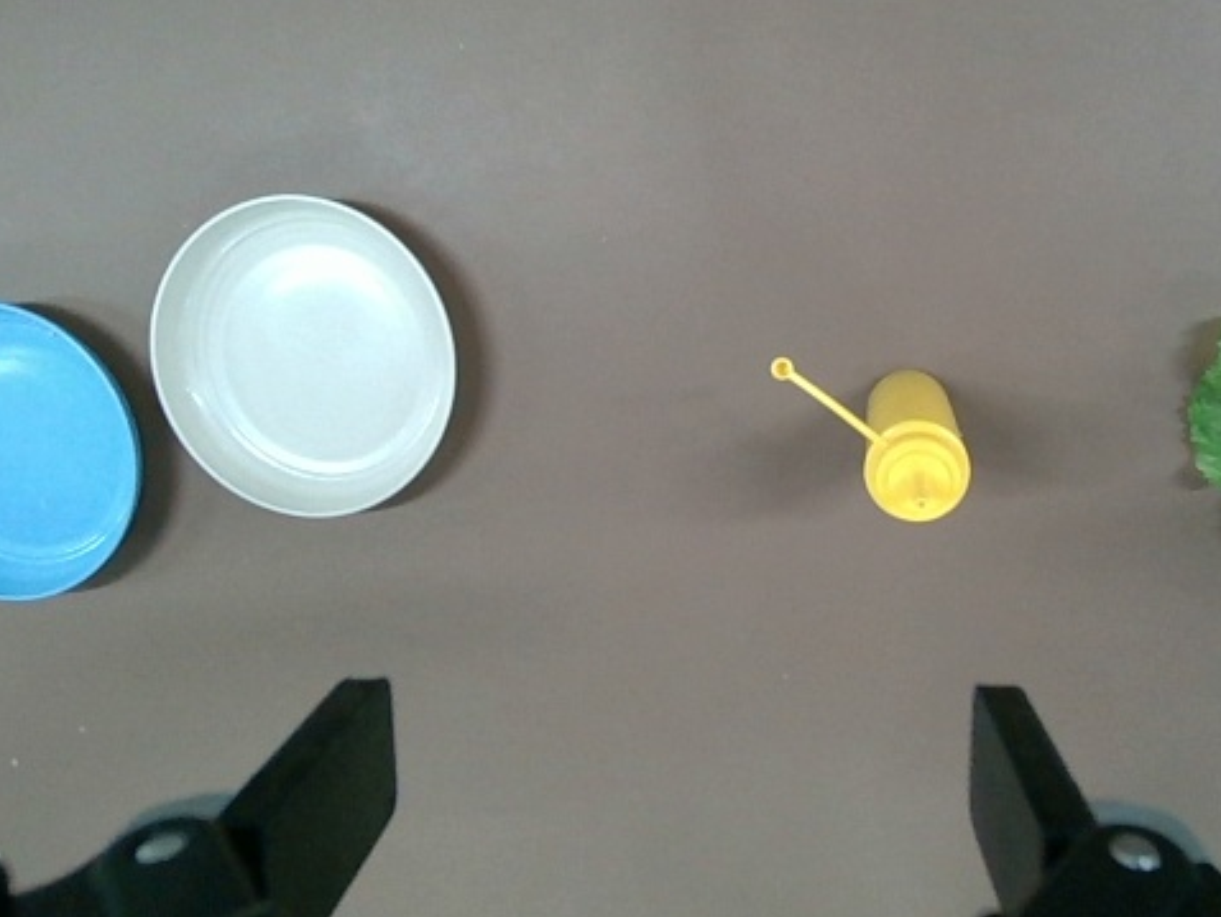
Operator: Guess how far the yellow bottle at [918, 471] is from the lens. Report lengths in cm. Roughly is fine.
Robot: 44 centimeters
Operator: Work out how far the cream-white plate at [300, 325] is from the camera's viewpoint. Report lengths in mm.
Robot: 613 millimeters
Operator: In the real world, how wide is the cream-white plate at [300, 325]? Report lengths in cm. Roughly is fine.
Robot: 20 centimeters
